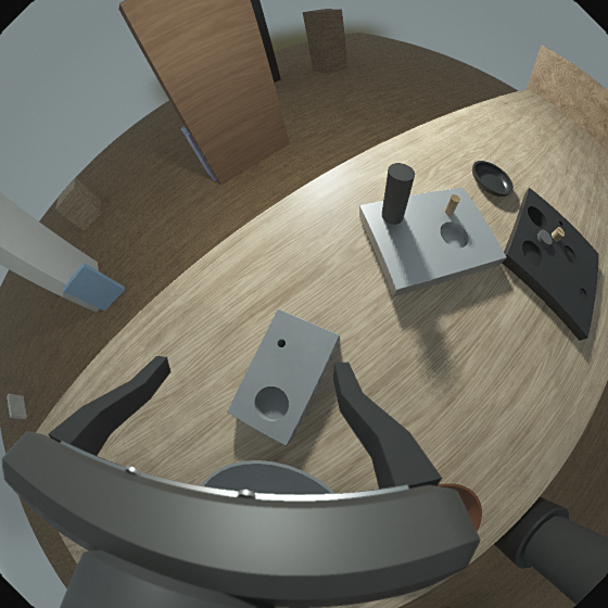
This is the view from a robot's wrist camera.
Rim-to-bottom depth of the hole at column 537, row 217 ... 1.6 centimeters
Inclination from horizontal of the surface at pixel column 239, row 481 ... 37°
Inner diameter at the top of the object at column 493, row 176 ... 6.3 centimeters
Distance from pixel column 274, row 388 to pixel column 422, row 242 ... 20.7 centimeters
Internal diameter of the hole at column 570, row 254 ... 2.8 centimeters
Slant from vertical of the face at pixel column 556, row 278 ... 90°
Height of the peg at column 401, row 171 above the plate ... 6.6 centimeters
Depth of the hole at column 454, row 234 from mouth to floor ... 1.2 centimeters
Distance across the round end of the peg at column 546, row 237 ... 2.2 centimeters
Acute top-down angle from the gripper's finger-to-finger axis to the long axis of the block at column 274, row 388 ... 64°
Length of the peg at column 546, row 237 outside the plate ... 0.8 centimeters
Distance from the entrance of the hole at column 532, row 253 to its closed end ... 0.7 centimeters
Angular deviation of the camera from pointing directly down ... 21°
